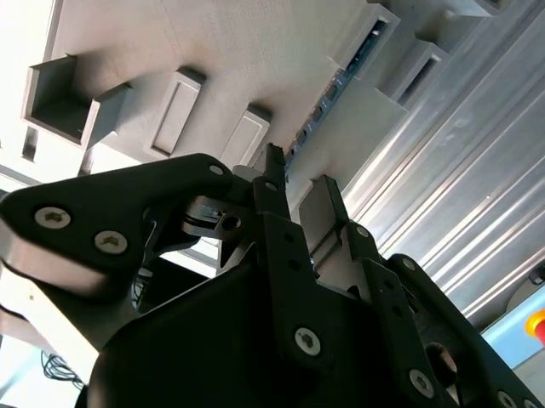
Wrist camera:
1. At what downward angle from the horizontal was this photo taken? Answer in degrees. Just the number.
58
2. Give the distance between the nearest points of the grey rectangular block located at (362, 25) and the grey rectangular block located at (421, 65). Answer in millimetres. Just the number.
19
